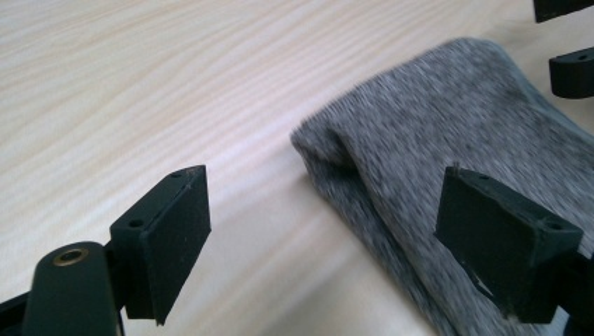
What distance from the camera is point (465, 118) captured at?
0.161m

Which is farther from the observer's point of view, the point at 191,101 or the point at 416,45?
the point at 416,45

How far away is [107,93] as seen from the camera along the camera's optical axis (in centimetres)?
18.7

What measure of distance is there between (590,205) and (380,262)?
112mm

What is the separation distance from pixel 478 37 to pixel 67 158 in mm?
290

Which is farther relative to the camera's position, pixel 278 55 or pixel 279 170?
pixel 278 55

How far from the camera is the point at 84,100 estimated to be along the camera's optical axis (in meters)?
0.183

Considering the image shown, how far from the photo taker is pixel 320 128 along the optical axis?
5.82 inches

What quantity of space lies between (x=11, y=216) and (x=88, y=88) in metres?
0.084

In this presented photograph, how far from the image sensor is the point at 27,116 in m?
0.175

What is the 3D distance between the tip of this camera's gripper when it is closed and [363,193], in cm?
4.9

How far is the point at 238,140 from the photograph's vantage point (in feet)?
0.572

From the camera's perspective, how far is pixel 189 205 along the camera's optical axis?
85 mm

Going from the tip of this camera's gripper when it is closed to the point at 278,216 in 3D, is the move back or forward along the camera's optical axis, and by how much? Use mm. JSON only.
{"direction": "forward", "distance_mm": 40}

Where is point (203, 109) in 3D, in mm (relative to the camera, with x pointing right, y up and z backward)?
(-56, 35, -184)

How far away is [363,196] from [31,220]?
16.3cm

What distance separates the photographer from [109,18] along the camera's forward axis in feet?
0.724

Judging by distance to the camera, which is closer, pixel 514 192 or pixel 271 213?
pixel 514 192

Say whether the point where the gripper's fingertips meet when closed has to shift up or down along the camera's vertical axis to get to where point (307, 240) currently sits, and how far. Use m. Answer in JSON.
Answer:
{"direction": "down", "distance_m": 0.028}

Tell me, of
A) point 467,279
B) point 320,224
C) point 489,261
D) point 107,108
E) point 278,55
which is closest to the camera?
point 489,261

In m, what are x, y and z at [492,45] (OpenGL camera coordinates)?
(0.111, 0.070, -0.172)

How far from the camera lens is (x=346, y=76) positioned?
0.670ft

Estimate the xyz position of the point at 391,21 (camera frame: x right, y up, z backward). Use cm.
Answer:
(7.4, 11.5, -23.7)

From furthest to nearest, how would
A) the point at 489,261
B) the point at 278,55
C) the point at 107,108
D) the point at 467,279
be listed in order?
1. the point at 278,55
2. the point at 107,108
3. the point at 467,279
4. the point at 489,261

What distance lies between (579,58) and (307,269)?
164mm

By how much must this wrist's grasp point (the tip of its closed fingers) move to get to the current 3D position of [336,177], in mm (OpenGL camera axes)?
(11, 3, -44)

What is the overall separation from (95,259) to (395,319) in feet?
0.398
